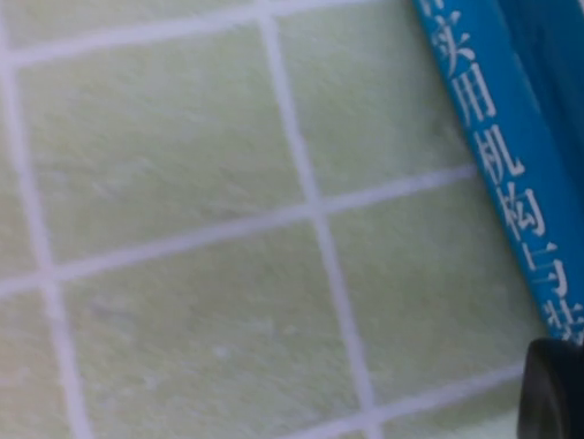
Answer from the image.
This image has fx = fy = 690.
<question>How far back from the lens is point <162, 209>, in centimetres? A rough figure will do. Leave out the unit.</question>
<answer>13</answer>
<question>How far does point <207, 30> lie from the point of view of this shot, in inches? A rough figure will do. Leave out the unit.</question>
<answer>5</answer>
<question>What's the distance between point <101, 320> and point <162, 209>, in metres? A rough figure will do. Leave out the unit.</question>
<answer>0.02</answer>
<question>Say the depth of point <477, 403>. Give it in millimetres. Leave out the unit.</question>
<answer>130</answer>
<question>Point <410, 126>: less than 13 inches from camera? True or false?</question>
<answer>True</answer>
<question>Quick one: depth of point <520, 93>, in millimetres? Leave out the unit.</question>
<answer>113</answer>
